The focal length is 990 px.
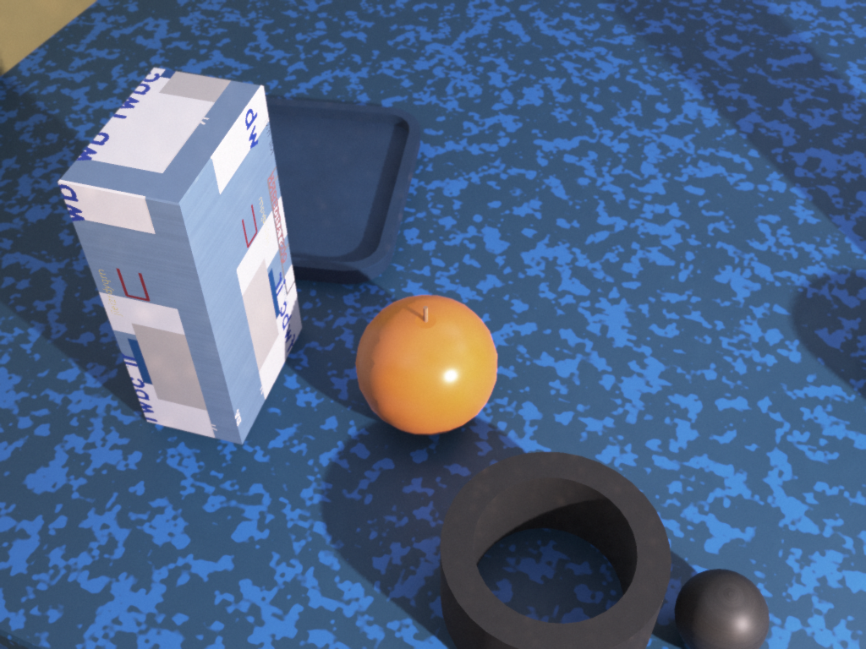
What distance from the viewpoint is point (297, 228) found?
676 millimetres

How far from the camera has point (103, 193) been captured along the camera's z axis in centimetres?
43.6

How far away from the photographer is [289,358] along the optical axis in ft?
1.976

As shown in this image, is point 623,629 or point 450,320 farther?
point 450,320

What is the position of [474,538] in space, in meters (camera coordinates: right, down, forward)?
(0.019, 0.101, 0.469)

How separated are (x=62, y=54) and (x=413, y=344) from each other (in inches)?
19.40

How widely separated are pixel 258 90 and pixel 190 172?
6.7cm

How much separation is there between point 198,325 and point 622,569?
0.242 meters

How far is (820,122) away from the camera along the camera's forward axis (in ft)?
2.481

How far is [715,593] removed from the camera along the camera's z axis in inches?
17.76

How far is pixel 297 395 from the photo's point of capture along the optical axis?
22.97 inches

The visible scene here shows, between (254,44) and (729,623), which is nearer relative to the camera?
(729,623)

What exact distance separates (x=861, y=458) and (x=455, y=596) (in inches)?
10.04

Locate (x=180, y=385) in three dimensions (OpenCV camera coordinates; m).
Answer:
(-0.136, 0.033, 0.532)

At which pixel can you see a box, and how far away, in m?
(190, 248), 0.447 m

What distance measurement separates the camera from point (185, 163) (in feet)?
1.462

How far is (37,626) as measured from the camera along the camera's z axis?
0.488 meters

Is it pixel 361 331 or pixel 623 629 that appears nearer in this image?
pixel 623 629
